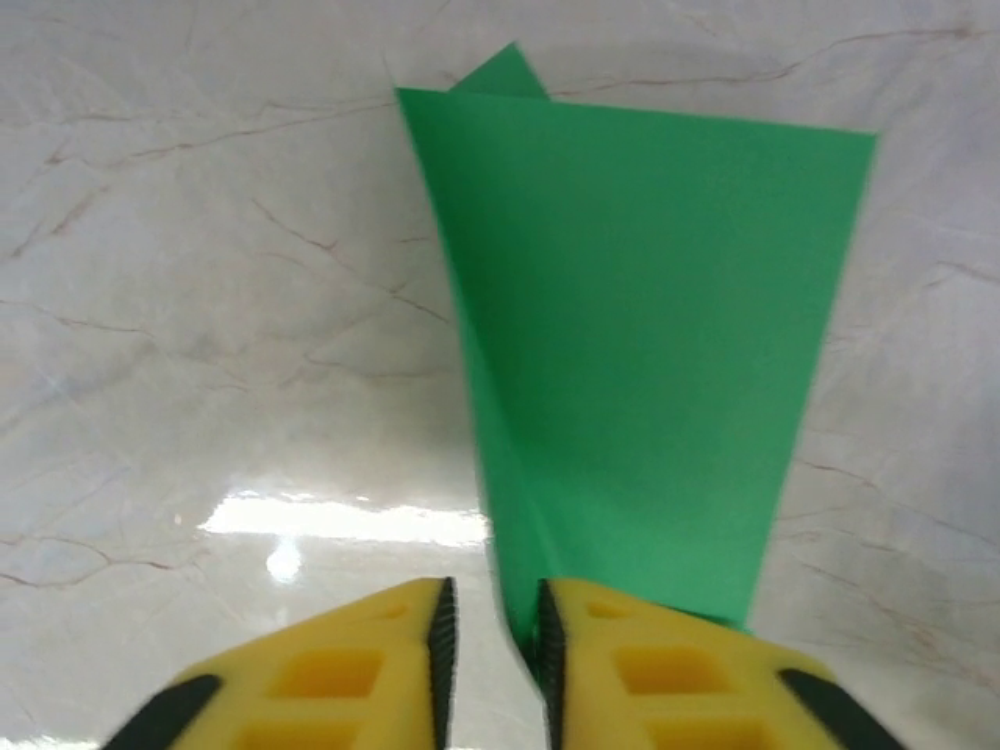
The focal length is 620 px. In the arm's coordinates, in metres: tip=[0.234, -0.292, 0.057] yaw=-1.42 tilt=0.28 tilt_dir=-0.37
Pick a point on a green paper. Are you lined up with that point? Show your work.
Green paper: at (644, 258)
Going straight down, the gripper lands at: (467, 500)
Offset right in the image: about 0.035 m
Offset up in the image: about 0.051 m
Image right, in the arm's axes = (cos(yaw), sin(yaw)) = (cos(-1.42), sin(-1.42)) = (0.150, -0.989)
Image up, in the arm's axes = (-sin(yaw), cos(yaw)) = (0.989, 0.150)
Move = offset right * image right + offset up * image up = 0.035 * (0.150, -0.989) + 0.051 * (0.989, 0.150) = (0.056, -0.027) m
Goal = tip + move = (0.234, -0.292) + (0.056, -0.027) = (0.290, -0.319) m
Length of the move = sqrt(0.056^2 + (-0.027)^2) = 0.062 m
Lined up (within 0.02 m)? 0.062 >= 0.02, so no
